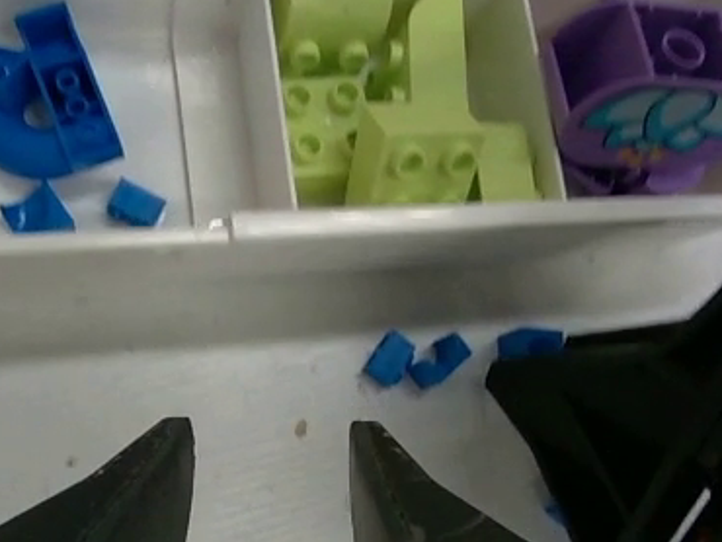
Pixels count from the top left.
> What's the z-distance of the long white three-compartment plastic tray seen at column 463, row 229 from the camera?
around 0.203 m
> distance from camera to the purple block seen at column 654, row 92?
around 0.226 m
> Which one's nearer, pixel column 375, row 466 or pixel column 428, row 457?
pixel column 375, row 466
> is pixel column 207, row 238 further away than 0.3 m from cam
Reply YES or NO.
NO
